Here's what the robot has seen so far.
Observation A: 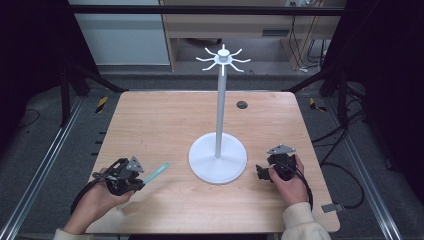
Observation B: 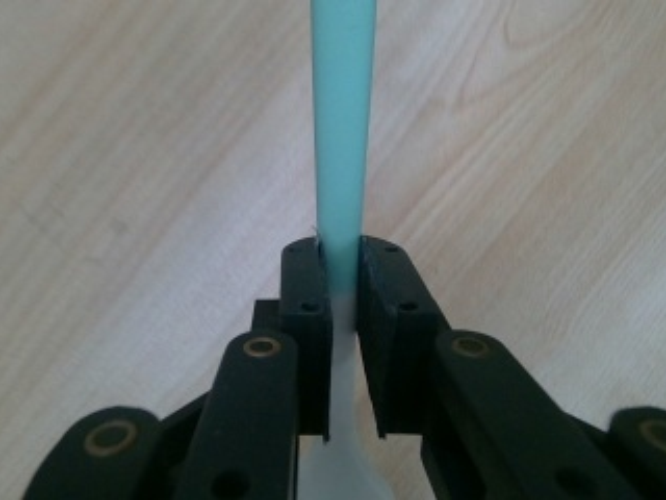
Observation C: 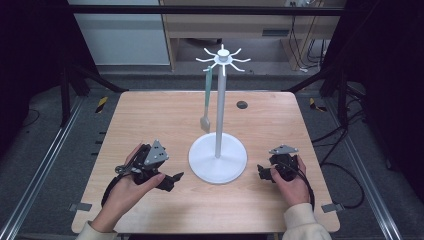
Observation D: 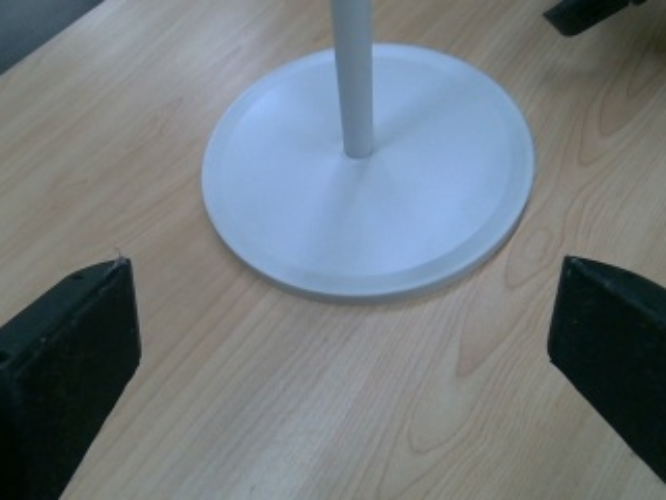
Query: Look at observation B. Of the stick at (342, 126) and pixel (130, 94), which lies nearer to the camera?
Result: The stick at (342, 126)
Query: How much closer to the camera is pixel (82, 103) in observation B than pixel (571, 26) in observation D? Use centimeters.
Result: 12.8 centimeters
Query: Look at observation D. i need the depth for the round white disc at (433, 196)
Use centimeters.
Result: Around 27.0 centimeters
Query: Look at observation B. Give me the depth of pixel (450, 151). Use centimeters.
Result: Around 16.8 centimeters
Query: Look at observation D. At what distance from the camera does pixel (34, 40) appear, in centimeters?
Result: Around 145.8 centimeters
